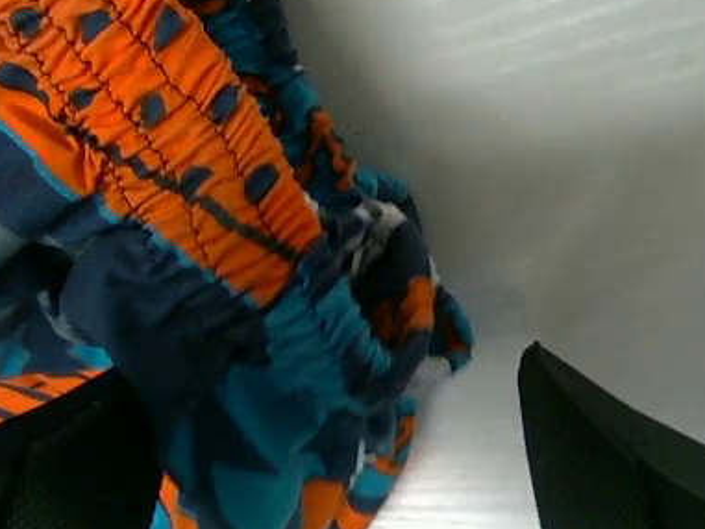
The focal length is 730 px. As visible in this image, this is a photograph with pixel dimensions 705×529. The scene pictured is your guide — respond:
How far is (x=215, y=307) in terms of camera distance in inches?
4.56

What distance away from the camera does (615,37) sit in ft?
0.354

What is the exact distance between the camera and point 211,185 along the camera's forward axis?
0.361 feet

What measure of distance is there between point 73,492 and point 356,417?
0.049 m

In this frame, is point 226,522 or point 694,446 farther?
point 226,522

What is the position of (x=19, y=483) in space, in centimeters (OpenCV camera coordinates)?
(-3.9, 2.6, 8.5)

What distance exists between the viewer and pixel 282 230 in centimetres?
11.2

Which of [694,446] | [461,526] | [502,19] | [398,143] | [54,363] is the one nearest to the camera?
[694,446]

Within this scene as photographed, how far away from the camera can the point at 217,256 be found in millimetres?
113

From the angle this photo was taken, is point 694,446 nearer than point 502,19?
Yes

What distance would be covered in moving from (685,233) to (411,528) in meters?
0.122

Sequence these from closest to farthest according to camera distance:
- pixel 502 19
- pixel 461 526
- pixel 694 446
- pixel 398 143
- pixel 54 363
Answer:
1. pixel 694 446
2. pixel 502 19
3. pixel 398 143
4. pixel 54 363
5. pixel 461 526

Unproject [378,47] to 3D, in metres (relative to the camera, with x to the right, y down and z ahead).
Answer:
(0.005, -0.037, 0.125)

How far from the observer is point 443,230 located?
141 mm

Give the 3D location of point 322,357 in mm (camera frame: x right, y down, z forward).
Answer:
(-5, 15, 117)

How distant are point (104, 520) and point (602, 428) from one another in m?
0.075

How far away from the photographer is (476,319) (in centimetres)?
15.0

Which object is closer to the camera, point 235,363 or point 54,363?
point 235,363

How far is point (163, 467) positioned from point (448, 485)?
83mm

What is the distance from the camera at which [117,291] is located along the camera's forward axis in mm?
117

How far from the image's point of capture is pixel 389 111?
5.17 inches

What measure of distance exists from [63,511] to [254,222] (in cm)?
4.8
